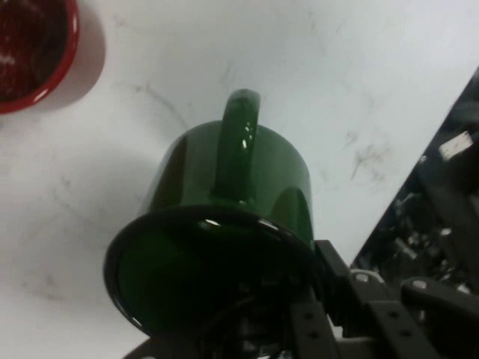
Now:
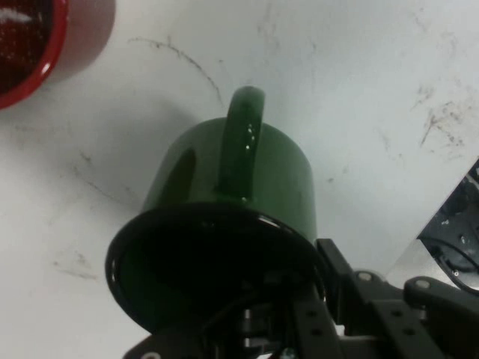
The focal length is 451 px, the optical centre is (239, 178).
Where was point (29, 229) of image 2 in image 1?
[3, 249]
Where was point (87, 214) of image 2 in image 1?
[60, 235]
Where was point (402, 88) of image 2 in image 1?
[334, 132]
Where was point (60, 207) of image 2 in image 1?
[35, 228]
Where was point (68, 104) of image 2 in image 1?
[55, 134]
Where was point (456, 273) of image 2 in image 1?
hidden
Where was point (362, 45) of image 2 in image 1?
[302, 97]
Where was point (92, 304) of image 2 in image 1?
[54, 326]
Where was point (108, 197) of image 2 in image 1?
[82, 220]
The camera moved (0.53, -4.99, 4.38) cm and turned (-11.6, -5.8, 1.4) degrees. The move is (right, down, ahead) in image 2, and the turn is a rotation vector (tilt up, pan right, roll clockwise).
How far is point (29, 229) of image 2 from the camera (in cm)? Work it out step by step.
Match in image 1: (3, 249)
Lens distortion: small
Without the rotation = (3, 249) rotated by (11.6, 5.8, -1.4) degrees = (61, 161)
Parallax in y = 161 - 229 = -68 px
Pixels from centre = 161 - 178 = -17 px
Depth = (focal length × move down - pixels from centre × move ahead) / parallax = (451 × (-4.99) - (-17) × 4.38) / (-68) = (-2250.49 - (-74.46)) / (-68) = -2176.03 / (-68) = 32.0 cm
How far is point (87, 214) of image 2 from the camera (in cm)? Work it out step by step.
Match in image 1: (60, 235)
Lens distortion: small
Without the rotation = (60, 235) rotated by (11.6, 5.8, -1.4) degrees = (112, 147)
Parallax in y = 147 - 214 = -67 px
Pixels from centre = 147 - 178 = -31 px
Depth = (focal length × move down - pixels from centre × move ahead) / parallax = (451 × (-4.99) - (-31) × 4.38) / (-67) = (-2250.49 - (-135.78)) / (-67) = -2114.71 / (-67) = 31.6 cm
